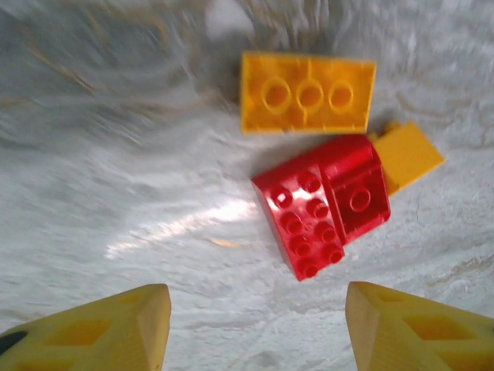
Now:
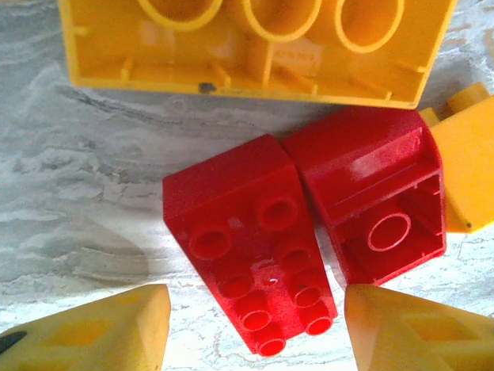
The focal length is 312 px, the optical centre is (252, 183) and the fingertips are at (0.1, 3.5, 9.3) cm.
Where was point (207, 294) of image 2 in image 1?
[270, 251]
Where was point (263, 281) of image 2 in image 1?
[307, 225]
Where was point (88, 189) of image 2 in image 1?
[216, 187]
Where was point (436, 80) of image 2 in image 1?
[377, 118]
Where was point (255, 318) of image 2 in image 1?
[304, 251]
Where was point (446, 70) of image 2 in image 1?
[381, 112]
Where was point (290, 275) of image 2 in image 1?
[319, 221]
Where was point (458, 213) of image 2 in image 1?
[392, 181]
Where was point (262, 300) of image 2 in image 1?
[307, 240]
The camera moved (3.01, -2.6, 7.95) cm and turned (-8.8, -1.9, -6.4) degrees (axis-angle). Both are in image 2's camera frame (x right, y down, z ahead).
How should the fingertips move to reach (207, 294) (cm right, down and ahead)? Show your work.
Match in image 1: (270, 251)
Lens distortion: small
Without the rotation = (270, 251) rotated by (8.8, 1.9, 6.4) degrees = (275, 204)
Parallax in y = 204 - 294 = -90 px
Pixels from centre = 204 - 183 = 21 px
Depth = (focal length * move down - pixels from centre * move ahead) / parallax = (312 * (-2.6) - 21 * 7.95) / (-90) = (-811.2 - 166.95) / (-90) = -978.15 / (-90) = 10.9 cm
Right of the camera = (x - centre x) * depth / focal length = (207 - 252) * 10.9 / 312 = -1.6 cm
Down from the camera = (y - centre y) * depth / focal length = (294 - 183) * 10.9 / 312 = 3.9 cm
From the fingertips = (right, down, depth) - fingertips = (-1.6, 3.9, 10.9) - (0.1, 3.5, 9.3) = (-1.7, 0.4, 1.6) cm
Would the fingertips close on that exact spot? maybe
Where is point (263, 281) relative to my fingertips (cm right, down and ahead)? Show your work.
Match in image 1: (307, 225)
Lens distortion: small
Without the rotation = (307, 225) rotated by (8.8, 1.9, 6.4) degrees = (315, 183)
Parallax in y = 183 - 281 = -98 px
Pixels from centre = 183 - 183 = 0 px
Depth = (focal length * move down - pixels from centre * move ahead) / parallax = (312 * (-2.6) - 0 * 7.95) / (-98) = (-811.2 - 0) / (-98) = -811.2 / (-98) = 8.3 cm
Right of the camera = (x - centre x) * depth / focal length = (263 - 252) * 8.3 / 312 = 0.3 cm
Down from the camera = (y - centre y) * depth / focal length = (281 - 183) * 8.3 / 312 = 2.6 cm
From the fingertips = (right, down, depth) - fingertips = (0.3, 2.6, 8.3) - (0.1, 3.5, 9.3) = (0.2, -0.9, -1.0) cm
Would the fingertips close on that exact spot? maybe
